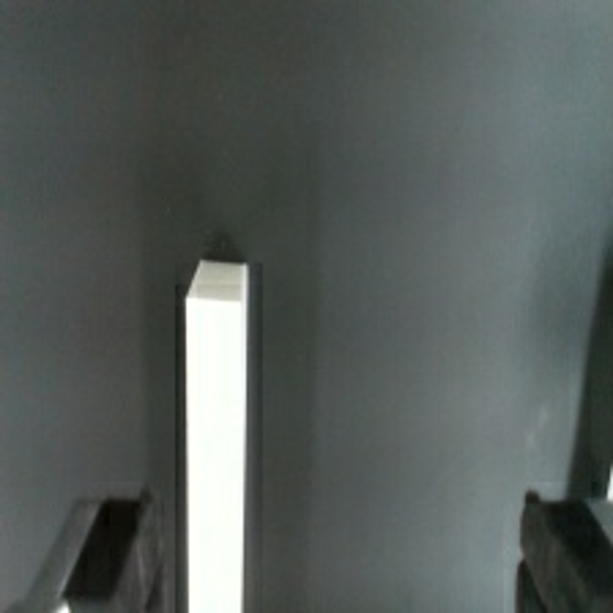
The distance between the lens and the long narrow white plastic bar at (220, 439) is 17.2 centimeters.
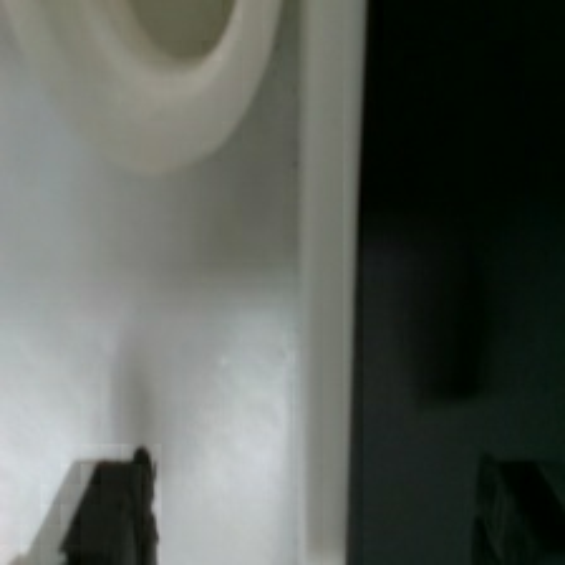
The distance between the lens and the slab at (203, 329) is 8.8 centimeters.
